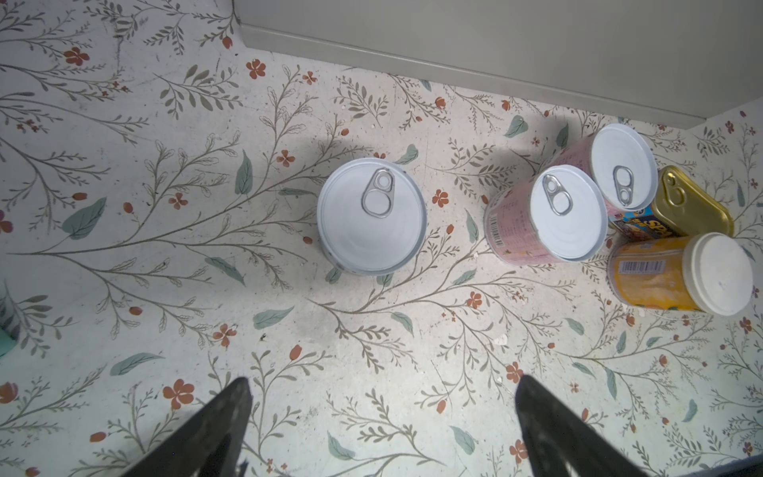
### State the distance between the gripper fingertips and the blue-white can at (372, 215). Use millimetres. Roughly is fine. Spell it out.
One hundred eight millimetres

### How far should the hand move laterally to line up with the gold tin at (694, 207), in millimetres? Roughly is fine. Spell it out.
Three hundred fourteen millimetres to the right

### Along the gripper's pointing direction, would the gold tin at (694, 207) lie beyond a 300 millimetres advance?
No

